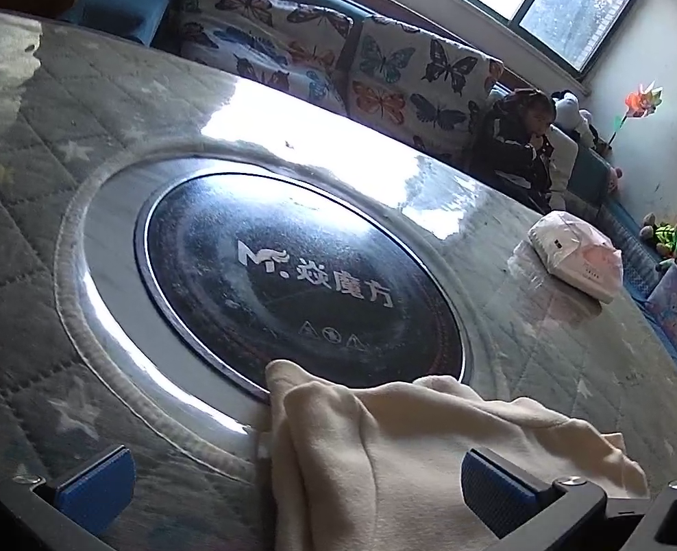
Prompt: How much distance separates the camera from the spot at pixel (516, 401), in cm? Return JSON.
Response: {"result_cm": 31.5}

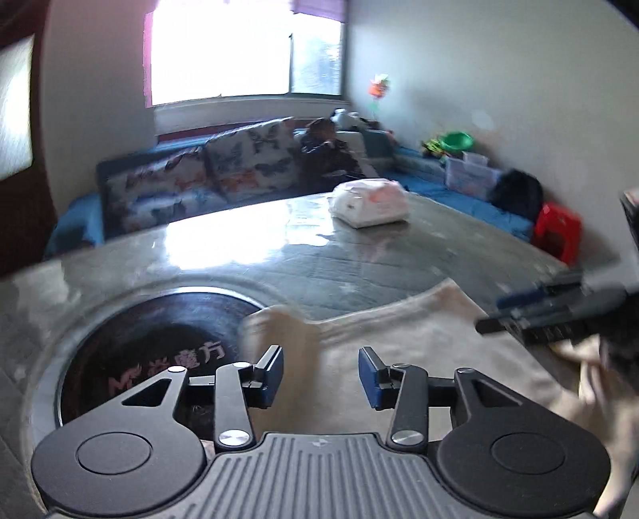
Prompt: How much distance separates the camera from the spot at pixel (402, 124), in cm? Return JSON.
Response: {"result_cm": 241.5}

